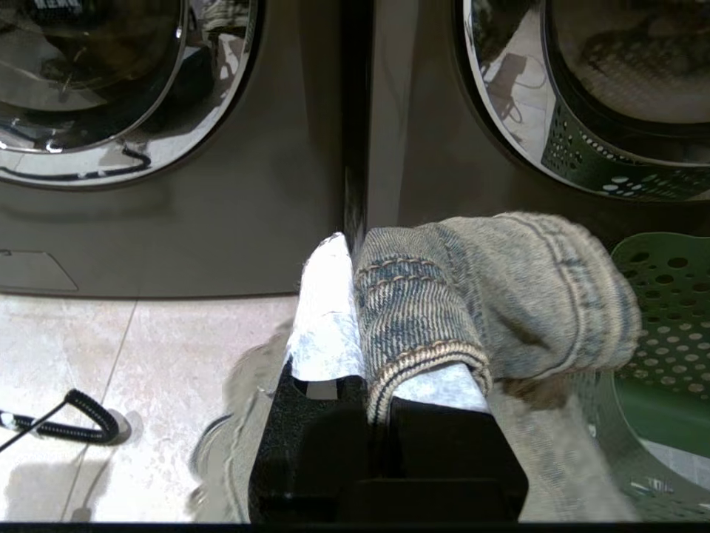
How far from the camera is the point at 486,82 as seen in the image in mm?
474

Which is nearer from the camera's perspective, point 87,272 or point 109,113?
point 109,113

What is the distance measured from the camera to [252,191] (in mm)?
627

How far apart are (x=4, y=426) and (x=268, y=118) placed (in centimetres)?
62.1

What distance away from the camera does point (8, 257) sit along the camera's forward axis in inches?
28.48

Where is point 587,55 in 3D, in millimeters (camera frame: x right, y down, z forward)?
(211, -192, 455)

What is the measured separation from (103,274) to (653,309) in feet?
2.590

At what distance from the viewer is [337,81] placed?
53.9cm

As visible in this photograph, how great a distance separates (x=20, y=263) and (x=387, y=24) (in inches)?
26.49

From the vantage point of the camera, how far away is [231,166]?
0.590 metres

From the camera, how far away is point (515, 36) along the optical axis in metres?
0.438

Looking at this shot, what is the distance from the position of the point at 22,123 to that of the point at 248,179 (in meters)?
0.265

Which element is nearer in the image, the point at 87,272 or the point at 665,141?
the point at 665,141

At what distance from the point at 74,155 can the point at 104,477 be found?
1.476 ft

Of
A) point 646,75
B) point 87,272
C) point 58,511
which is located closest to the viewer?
point 646,75

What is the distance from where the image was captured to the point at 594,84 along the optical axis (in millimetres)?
476

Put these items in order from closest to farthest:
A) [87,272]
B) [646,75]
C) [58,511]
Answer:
[646,75] → [58,511] → [87,272]

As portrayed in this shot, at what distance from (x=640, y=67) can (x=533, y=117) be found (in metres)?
0.097

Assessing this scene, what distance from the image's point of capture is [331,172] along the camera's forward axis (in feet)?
2.078

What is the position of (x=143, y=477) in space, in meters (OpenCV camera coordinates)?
(-0.303, 0.301, 0.665)

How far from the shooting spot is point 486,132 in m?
0.526

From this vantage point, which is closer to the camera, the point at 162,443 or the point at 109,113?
the point at 109,113

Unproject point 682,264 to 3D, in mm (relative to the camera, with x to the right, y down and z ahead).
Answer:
(362, -2, 562)
